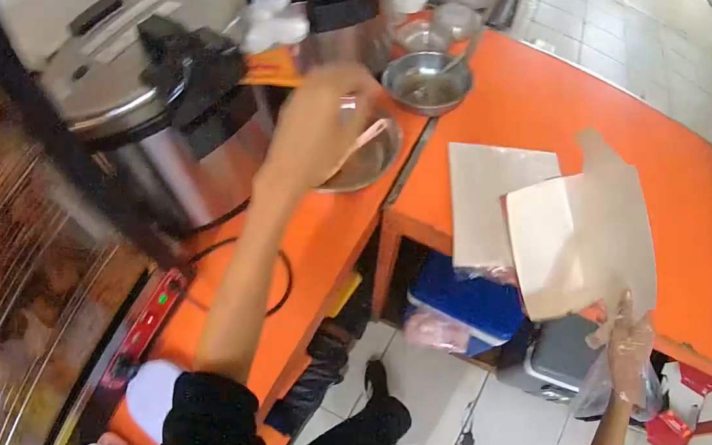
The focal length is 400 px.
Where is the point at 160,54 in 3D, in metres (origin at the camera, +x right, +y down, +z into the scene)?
(-0.242, -0.207, 0.419)

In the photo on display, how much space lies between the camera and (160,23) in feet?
1.366

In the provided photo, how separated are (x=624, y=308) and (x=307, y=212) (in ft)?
1.843

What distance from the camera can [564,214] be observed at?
1.738 ft

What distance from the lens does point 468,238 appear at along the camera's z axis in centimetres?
71.4

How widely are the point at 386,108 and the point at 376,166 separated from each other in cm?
12.9

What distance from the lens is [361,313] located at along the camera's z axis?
4.641 feet

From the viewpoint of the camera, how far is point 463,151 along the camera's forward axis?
0.790 m

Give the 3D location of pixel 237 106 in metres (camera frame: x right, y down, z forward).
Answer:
(-0.161, -0.158, 0.510)

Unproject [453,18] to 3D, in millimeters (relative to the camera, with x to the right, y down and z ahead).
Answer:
(258, -538, 933)

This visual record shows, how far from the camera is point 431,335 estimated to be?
3.280ft

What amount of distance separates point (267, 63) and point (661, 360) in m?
1.591

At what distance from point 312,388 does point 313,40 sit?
3.450 feet

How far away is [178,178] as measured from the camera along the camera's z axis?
61.7 centimetres

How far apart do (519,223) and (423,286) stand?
1.875 ft

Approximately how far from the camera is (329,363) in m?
1.297

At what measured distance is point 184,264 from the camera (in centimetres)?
66.4
